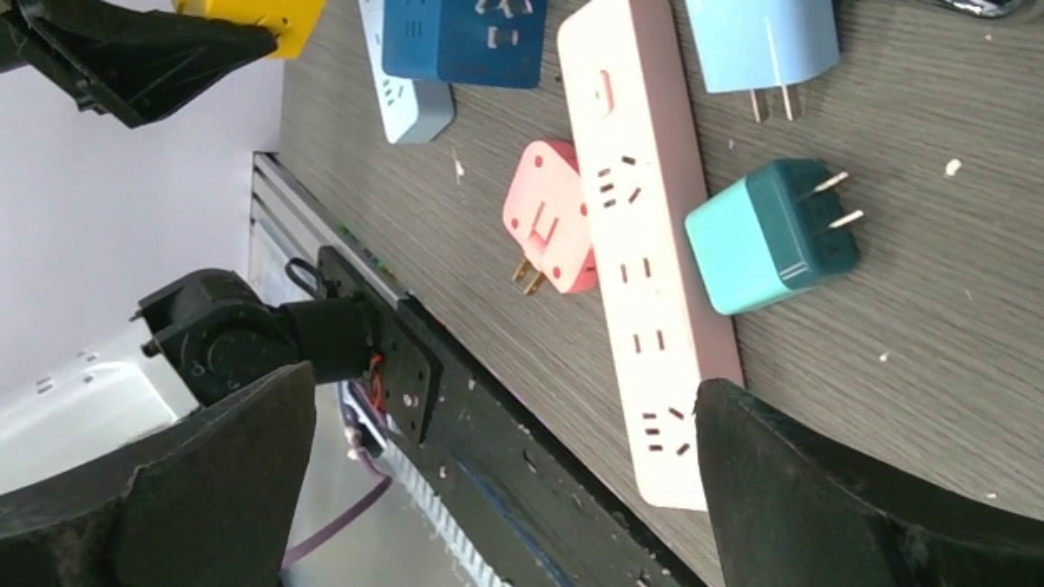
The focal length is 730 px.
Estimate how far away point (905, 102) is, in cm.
21.9
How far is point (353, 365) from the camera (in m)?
0.52
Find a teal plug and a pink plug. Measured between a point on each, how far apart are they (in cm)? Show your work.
Teal plug: at (772, 238), depth ~ 23.2 cm
Pink plug: at (546, 209), depth ~ 34.2 cm
Difference in the image plane ~ 7.2 cm
Depth difference = 34.2 - 23.2 = 11.0 cm
Total distance = sqrt(difference in the image plane**2 + depth difference**2) = sqrt(7.2**2 + 11.0**2) = 13.1 cm
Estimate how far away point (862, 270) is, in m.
0.24
